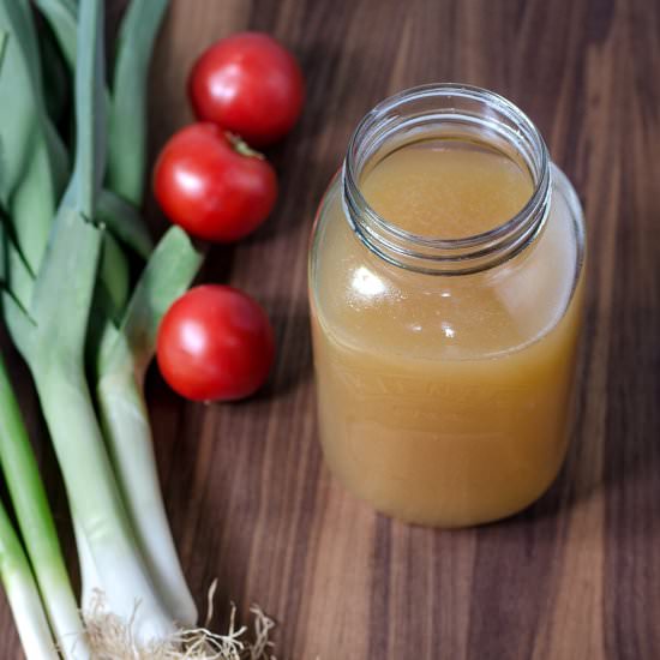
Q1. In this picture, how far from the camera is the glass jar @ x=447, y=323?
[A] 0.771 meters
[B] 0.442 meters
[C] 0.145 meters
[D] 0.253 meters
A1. [A]

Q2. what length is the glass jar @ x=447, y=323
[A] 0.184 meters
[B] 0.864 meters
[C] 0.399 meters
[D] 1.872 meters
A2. [A]

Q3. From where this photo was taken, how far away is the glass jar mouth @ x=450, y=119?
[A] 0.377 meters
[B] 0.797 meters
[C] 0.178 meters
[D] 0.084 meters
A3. [B]

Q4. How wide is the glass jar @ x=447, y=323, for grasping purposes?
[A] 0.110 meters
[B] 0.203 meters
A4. [A]

